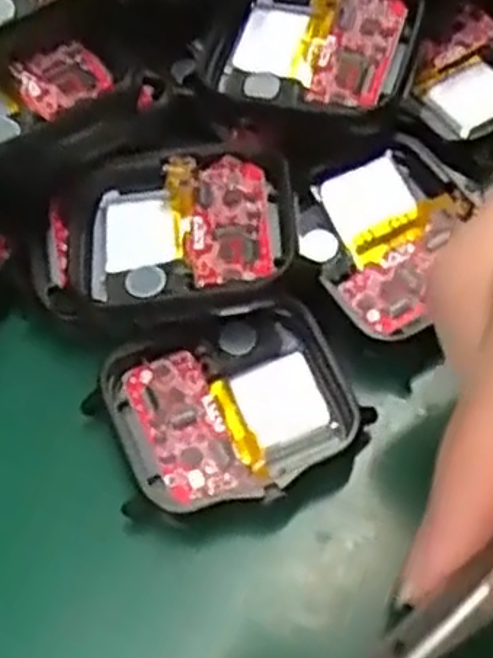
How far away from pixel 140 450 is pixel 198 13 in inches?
4.03

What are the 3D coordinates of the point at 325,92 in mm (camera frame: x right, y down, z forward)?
(16, -47, 206)

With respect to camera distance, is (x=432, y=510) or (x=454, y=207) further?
(x=454, y=207)

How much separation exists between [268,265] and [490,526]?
71 mm

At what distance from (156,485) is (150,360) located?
0.026 m

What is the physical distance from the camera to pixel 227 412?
182 mm

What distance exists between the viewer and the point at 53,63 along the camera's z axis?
199 mm

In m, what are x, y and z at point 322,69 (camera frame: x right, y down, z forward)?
(0.015, -0.052, 0.209)

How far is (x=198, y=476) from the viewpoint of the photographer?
0.174 m

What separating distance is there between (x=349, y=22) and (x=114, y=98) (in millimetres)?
54

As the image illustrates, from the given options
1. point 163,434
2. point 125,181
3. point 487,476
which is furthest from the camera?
point 125,181

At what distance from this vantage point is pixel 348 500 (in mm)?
182

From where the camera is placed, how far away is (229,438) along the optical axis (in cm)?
17.8

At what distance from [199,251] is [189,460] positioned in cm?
4.0

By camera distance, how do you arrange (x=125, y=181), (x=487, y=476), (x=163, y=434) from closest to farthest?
(x=487, y=476) → (x=163, y=434) → (x=125, y=181)

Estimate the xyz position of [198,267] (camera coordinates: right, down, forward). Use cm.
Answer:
(-0.9, -1.1, 18.5)

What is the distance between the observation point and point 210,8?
224 millimetres

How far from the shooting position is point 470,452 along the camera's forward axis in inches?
5.21

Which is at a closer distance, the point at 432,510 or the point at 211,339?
the point at 432,510

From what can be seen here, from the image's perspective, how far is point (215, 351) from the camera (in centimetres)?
18.7

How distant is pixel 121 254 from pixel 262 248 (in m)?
0.027

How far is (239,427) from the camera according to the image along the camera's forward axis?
18.0 cm
